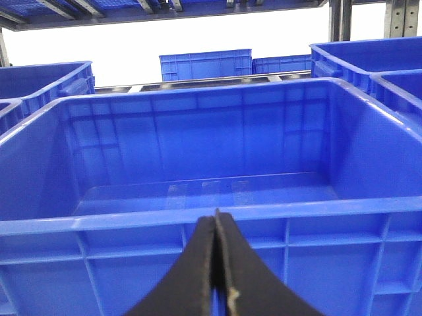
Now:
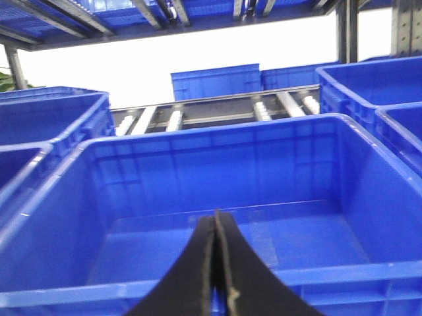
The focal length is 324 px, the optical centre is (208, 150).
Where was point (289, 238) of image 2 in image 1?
hidden
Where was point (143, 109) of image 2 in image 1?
[129, 88]
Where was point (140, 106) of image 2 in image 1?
[125, 85]
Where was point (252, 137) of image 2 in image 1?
[240, 100]
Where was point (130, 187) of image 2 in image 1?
[108, 152]
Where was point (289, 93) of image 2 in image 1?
[280, 77]
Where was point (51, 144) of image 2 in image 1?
[21, 100]
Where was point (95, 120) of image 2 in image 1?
[74, 86]
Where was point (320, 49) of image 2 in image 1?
[313, 42]
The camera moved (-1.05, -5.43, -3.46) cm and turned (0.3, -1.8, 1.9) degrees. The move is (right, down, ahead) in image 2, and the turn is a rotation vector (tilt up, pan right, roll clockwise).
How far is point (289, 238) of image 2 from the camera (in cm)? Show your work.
Same point in image 1: hidden, so can't triangulate
Depth ≈ 50.6 cm
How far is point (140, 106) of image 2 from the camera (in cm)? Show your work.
Same point in image 1: (125, 85)
Lens distortion: small
Without the rotation = (125, 85) rotated by (-0.3, 1.8, -1.9) degrees = (134, 90)
Parallax in y = 90 - 106 = -16 px
Pixels from centre = 90 - 150 = -60 px
Depth = (focal length * move down - pixels from centre * move ahead) / parallax = (324 * (-5.43) - (-60) * (-3.46)) / (-16) = (-1759.32 - 207.6) / (-16) = -1966.92 / (-16) = 122.9 cm
